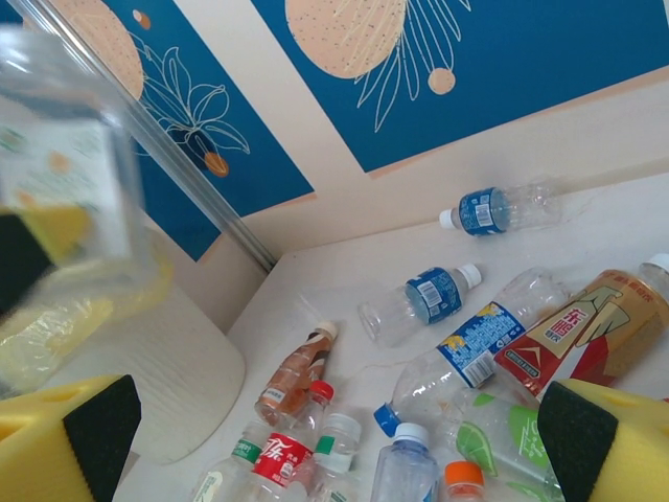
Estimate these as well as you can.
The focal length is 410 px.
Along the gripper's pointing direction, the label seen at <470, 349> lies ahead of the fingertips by 244 millimetres.
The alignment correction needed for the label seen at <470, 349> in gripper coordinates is 131 millimetres to the right and 192 millimetres down.
